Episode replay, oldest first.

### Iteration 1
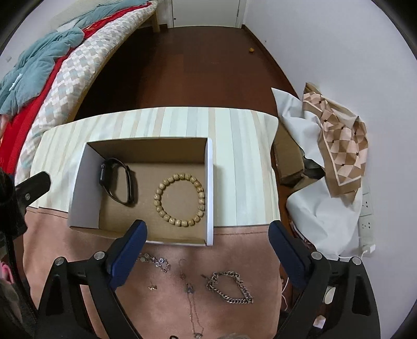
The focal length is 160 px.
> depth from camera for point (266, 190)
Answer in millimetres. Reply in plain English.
Seen from the camera, point (266, 190) lies at a depth of 239 millimeters.
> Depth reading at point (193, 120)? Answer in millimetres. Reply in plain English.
The picture puts point (193, 120) at a depth of 276 millimeters.
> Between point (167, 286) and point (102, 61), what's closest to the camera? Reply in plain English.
Of point (102, 61) and point (167, 286), the one nearer the lens is point (167, 286).
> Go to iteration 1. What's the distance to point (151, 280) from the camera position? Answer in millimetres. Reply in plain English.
Point (151, 280) lies at roughly 188 millimeters from the camera.

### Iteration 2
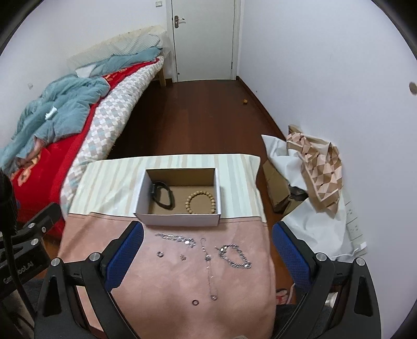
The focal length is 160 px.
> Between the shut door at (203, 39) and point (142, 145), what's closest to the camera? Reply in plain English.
Measured from the camera, the closer of the shut door at (203, 39) and point (142, 145) is point (142, 145).

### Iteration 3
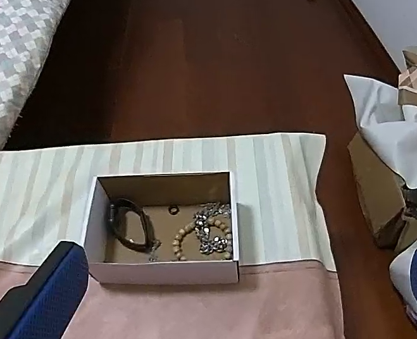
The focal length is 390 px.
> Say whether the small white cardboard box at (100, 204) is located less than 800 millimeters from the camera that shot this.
yep
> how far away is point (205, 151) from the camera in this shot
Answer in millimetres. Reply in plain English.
Relative to the camera, point (205, 151) sits at a depth of 593 millimeters.
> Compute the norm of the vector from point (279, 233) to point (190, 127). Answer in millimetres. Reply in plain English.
The estimated distance from point (190, 127) to point (279, 233) is 790 millimeters.
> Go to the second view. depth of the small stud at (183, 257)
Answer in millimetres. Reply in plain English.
The picture puts the small stud at (183, 257) at a depth of 319 millimeters.
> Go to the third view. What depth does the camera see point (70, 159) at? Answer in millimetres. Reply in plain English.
Point (70, 159) sits 606 millimeters from the camera.

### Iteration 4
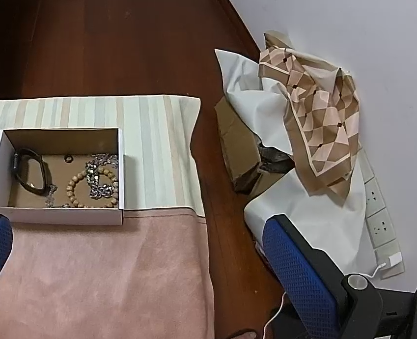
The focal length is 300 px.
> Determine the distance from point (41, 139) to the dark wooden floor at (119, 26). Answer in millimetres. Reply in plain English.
Measured in 3D, the distance from point (41, 139) to the dark wooden floor at (119, 26) is 1074 millimeters.
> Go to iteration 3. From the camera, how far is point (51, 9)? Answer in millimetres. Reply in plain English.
Measured from the camera, point (51, 9) is 968 millimeters away.

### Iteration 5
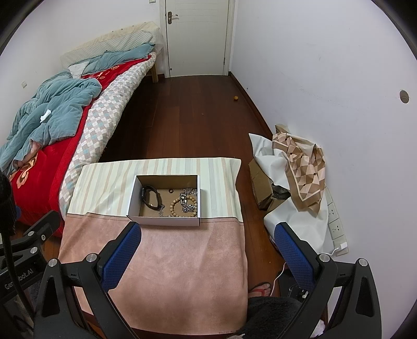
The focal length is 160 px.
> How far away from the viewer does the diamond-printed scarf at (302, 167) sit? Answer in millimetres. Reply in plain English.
From the lens, the diamond-printed scarf at (302, 167) is about 705 millimeters away.
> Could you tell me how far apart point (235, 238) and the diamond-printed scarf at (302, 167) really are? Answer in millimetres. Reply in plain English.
Straight-line distance, point (235, 238) to the diamond-printed scarf at (302, 167): 549 millimeters.
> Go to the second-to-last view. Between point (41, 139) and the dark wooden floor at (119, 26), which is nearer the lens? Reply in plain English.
Measured from the camera, the closer of the dark wooden floor at (119, 26) and point (41, 139) is point (41, 139).
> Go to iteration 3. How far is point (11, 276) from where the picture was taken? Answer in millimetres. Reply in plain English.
The distance from the camera to point (11, 276) is 485 millimeters.
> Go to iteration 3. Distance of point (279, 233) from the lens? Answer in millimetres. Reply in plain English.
From the lens, point (279, 233) is about 499 millimeters away.
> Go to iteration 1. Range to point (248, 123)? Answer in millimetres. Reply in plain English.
The range from the camera to point (248, 123) is 280 millimeters.
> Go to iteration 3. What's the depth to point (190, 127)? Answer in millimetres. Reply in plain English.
The camera sees point (190, 127) at a depth of 1243 millimeters.
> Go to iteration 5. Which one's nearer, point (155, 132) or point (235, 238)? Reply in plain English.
Of point (155, 132) and point (235, 238), nearest the camera position is point (235, 238).
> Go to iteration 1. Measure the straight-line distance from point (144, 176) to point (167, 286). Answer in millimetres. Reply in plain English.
Taking depth into account, point (144, 176) and point (167, 286) are 170 millimeters apart.
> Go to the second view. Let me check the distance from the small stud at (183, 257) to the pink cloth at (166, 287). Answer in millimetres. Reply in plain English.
The Euclidean distance from the small stud at (183, 257) to the pink cloth at (166, 287) measures 79 millimeters.
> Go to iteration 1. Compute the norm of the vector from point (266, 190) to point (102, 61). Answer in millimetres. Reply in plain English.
Taking depth into account, point (266, 190) and point (102, 61) are 759 millimeters apart.
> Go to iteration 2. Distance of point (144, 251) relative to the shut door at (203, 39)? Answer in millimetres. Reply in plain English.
Point (144, 251) lies at a distance from the shut door at (203, 39) of about 2334 millimeters.
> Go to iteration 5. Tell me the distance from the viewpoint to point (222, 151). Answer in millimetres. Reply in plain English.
Along the camera's viewing axis, point (222, 151) is 1180 millimeters out.
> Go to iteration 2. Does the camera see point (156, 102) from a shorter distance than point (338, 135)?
nope
